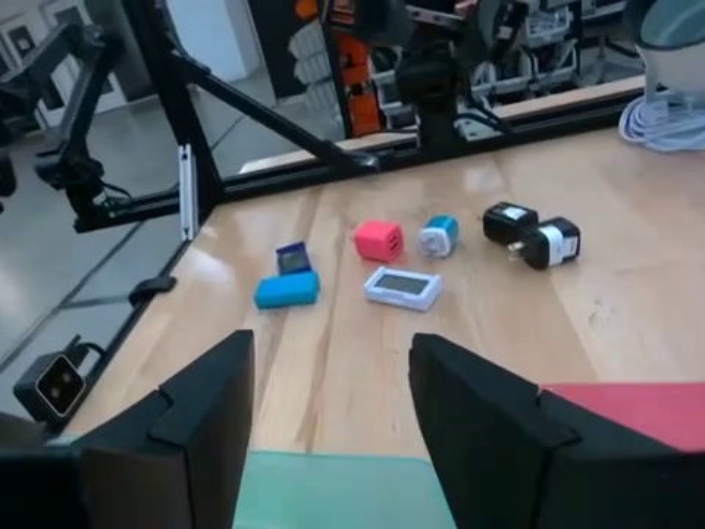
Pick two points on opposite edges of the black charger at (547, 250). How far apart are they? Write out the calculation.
Physical size ≈ 3.6 cm
Edge pixels: (539, 224), (552, 265)
Size in the image = √((552 - 539)² + (265 - 224)²) = 43 px
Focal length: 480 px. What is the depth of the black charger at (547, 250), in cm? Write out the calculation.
Depth = focal length · physical size / size in the image = 480 · 3.6 / 43 = 40.2 cm
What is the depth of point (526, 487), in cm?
6.2
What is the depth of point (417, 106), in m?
0.64
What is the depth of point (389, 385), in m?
0.35
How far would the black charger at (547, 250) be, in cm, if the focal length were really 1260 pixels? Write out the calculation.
Depth = focal length · physical size / size in the image = 1260 · 3.6 / 43 = 105.5 cm
